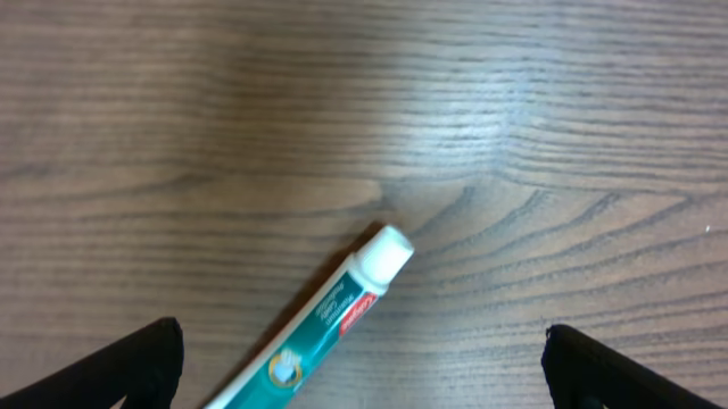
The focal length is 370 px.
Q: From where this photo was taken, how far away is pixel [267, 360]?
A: Close to 0.162 m.
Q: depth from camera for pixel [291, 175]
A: 0.161 m, roughly.
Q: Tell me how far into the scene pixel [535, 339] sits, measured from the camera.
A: Around 0.174 m.
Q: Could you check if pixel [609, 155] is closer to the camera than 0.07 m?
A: Nope.
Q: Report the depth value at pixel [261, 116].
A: Around 0.156 m.
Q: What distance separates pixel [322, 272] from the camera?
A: Close to 0.170 m.
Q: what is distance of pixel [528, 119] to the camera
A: Pixel [528, 119] sits about 0.154 m away.
